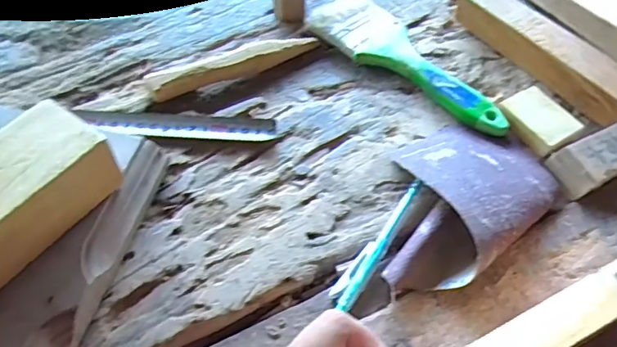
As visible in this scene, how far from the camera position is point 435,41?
0.443 metres

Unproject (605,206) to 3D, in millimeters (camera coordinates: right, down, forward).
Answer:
(205, 23, 336)

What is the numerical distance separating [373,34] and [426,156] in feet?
0.457

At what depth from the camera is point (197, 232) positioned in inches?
12.46

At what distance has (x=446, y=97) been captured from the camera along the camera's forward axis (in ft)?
1.239

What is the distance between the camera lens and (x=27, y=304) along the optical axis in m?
0.261

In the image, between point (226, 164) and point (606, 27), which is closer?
point (226, 164)

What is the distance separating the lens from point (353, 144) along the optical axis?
36.3 centimetres

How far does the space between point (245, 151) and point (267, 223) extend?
0.213 feet

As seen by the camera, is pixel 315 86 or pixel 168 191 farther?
pixel 315 86

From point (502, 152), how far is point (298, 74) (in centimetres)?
17.9

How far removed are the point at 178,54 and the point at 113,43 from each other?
0.195ft

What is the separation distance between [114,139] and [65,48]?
156 mm

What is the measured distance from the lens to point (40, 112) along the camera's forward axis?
0.283 metres

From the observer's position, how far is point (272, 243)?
312 millimetres

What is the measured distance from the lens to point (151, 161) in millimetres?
333

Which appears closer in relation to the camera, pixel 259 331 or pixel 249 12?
pixel 259 331

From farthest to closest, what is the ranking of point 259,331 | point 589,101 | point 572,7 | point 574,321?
point 572,7 → point 589,101 → point 259,331 → point 574,321

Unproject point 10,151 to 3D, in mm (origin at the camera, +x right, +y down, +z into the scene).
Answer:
(-161, -12, 264)

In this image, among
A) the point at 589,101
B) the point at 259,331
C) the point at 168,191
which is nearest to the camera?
the point at 259,331

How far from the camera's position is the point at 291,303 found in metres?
0.298

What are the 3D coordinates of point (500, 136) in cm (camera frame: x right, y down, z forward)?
(14.1, -2.7, 35.9)

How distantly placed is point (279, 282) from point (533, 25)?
0.302 metres
